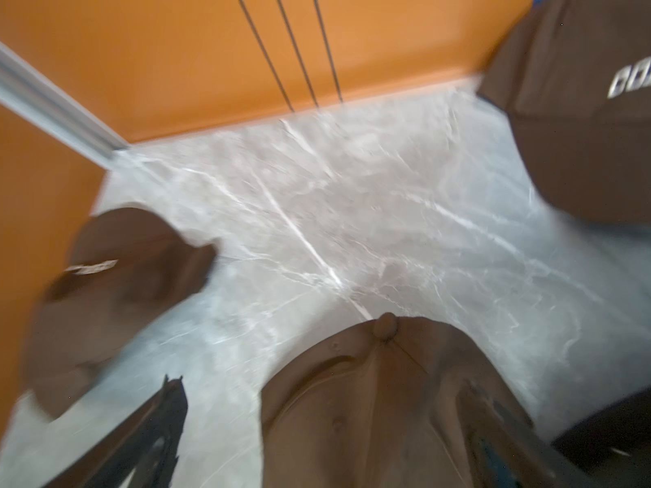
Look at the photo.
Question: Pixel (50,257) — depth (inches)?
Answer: 15.5 in.

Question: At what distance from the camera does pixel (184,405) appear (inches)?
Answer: 3.8 in or so.

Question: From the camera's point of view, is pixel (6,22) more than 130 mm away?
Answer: Yes.

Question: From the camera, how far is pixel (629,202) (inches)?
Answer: Roughly 8.0 in.

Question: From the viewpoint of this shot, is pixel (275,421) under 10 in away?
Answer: Yes.

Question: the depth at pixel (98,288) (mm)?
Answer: It's about 229 mm away.

